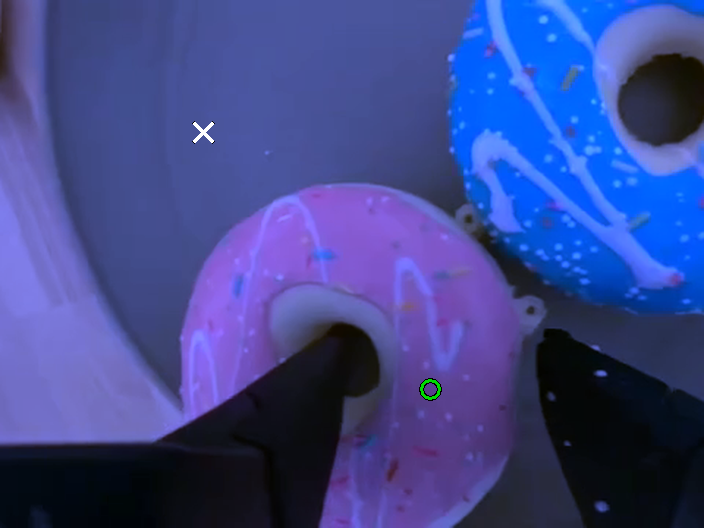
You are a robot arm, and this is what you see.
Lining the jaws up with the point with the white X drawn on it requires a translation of 6.7cm left and 4.4cm up.
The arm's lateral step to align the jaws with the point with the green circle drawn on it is 0.4cm left.
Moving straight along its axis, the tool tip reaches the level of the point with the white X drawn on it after 4.7cm.
